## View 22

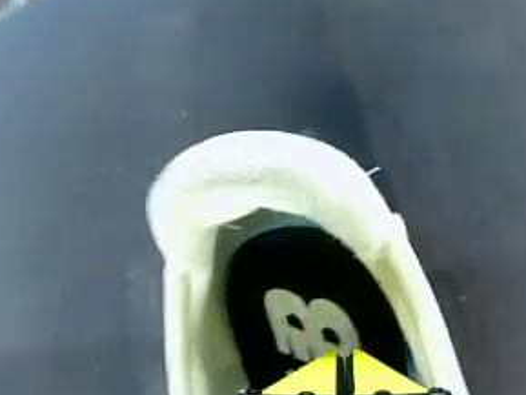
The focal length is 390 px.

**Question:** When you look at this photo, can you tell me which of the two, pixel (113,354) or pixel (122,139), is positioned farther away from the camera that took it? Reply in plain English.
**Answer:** I think pixel (122,139).

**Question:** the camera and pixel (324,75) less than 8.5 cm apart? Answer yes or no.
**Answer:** no

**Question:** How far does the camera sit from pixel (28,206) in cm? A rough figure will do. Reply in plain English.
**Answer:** I'd estimate 22 cm.

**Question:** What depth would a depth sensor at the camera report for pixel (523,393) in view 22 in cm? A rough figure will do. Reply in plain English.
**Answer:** 14 cm from the camera.

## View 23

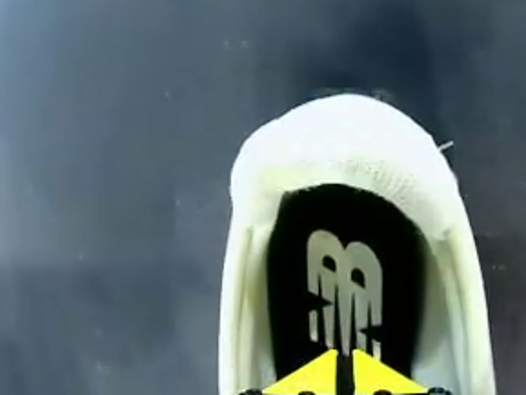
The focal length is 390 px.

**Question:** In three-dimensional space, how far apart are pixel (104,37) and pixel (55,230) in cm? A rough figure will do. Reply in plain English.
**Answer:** Looks like 13 cm.

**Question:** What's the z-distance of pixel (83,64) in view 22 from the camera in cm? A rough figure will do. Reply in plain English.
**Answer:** Maybe 24 cm.

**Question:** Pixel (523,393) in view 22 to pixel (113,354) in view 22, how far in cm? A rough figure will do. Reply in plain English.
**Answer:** Roughly 22 cm in a straight line.

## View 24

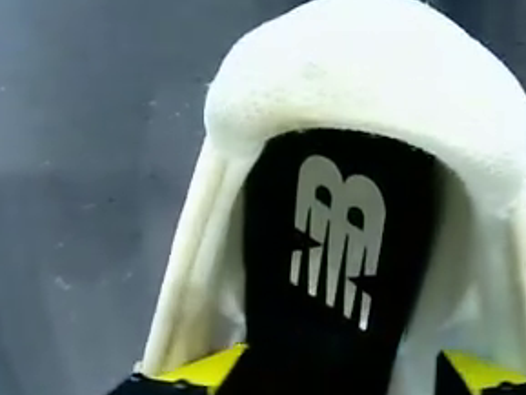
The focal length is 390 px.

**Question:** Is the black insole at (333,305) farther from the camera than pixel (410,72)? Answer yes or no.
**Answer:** yes

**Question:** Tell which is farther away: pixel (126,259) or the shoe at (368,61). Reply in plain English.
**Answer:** Pixel (126,259) is the farther one.

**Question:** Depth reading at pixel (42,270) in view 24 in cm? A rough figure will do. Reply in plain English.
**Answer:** Looks like 21 cm.

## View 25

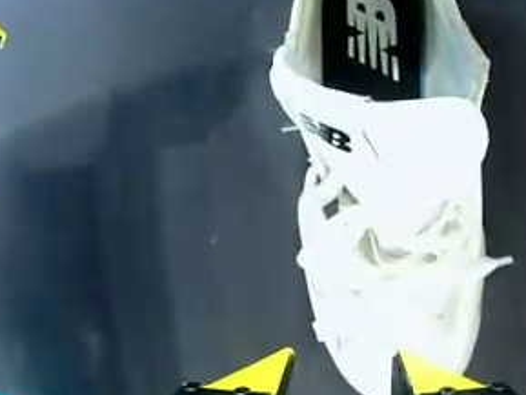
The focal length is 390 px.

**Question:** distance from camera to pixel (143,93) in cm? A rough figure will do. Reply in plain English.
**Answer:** The camera is 31 cm from pixel (143,93).

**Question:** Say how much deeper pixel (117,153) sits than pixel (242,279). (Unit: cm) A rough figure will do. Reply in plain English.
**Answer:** Roughly 5 cm.

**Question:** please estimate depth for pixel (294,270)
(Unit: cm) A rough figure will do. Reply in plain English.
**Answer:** About 26 cm from the camera.

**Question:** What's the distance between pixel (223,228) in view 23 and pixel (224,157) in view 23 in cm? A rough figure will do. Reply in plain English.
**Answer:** I'd say 4 cm.

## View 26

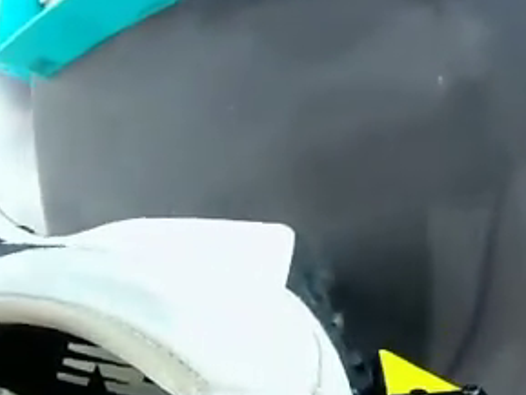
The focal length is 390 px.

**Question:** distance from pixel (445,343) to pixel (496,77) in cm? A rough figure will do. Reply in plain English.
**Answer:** approx 35 cm

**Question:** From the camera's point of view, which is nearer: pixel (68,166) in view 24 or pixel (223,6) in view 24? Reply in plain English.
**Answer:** It looks like pixel (223,6) in view 24 is nearer.

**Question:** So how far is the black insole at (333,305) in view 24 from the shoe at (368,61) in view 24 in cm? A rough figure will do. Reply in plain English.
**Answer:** 9 cm or so.

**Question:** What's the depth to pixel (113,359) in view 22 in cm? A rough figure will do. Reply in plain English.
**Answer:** I'd estimate 19 cm.

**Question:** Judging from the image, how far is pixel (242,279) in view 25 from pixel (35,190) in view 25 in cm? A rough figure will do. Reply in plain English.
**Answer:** Approximately 26 cm.

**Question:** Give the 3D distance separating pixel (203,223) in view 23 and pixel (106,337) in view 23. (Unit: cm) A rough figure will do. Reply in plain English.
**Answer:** The distance is about 10 cm.

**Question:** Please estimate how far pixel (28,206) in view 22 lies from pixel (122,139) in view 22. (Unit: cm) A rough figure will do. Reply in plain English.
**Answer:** I get 8 cm.

